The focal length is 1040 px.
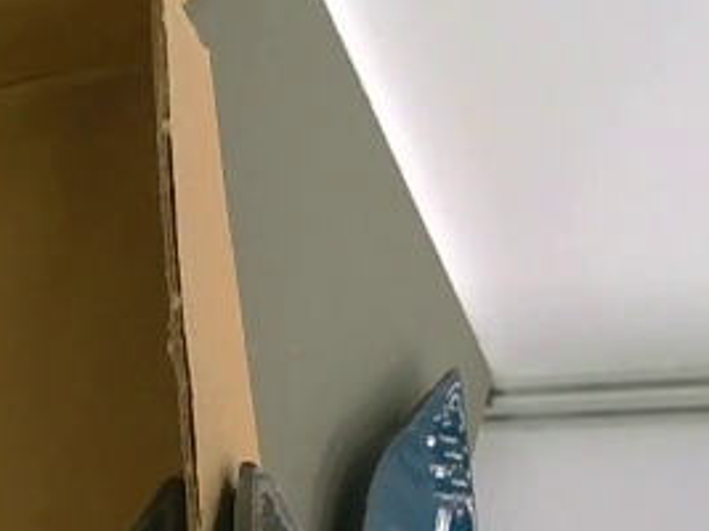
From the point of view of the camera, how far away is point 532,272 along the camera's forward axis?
0.776 metres

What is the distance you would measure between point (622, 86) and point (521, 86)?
0.060 meters

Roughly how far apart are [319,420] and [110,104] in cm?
39.7

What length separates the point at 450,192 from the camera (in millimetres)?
742

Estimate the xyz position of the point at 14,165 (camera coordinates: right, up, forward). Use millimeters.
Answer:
(-59, 17, 176)

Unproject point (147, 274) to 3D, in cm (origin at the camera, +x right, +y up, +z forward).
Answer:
(-3.5, -0.2, 17.2)

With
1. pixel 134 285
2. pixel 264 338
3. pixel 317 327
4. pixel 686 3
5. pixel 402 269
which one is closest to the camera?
pixel 134 285

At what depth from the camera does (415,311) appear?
68.9cm

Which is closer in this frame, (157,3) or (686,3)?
(157,3)

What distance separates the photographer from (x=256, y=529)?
115mm

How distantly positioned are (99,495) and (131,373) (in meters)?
0.022

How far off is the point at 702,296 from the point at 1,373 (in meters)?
0.649

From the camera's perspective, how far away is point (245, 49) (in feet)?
1.743

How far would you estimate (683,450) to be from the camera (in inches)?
30.51

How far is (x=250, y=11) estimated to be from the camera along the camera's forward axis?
542 millimetres

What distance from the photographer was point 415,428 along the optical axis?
599 millimetres

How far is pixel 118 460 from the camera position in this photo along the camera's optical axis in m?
0.173

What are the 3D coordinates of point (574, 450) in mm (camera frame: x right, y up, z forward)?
(168, -143, 813)

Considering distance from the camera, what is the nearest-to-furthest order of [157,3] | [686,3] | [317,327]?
[157,3] → [317,327] → [686,3]

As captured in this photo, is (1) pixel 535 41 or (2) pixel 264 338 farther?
(1) pixel 535 41

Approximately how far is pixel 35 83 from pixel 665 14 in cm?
51.0

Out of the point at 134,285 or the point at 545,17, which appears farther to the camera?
the point at 545,17
